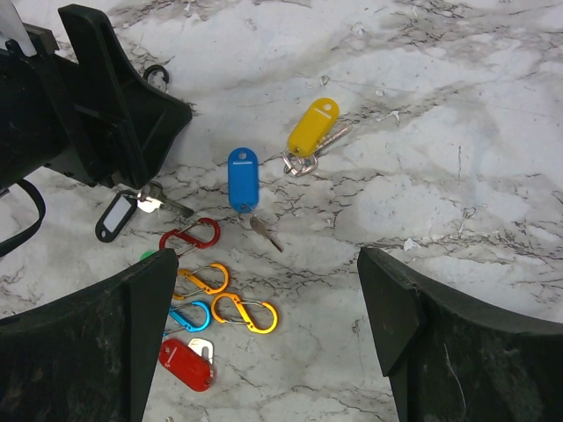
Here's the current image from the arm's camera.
1. If this image were a map with north pointing up, which of the red tag seen at (188, 367) or the yellow-tagged key seen at (315, 123) would lie further north?
the yellow-tagged key
2. If the image's left-right axis were kept as is, which side of the red clip seen at (198, 243) would the yellow-tagged key seen at (315, 123) be on: right or left?
right
3. To shift a zoomed-in viewing window from the red tag seen at (188, 367) over to the yellow-tagged key seen at (315, 123), would the window move right or left?
right
4. Relative to the red tag seen at (188, 367), is steering to the right a move toward or away from it?
away from
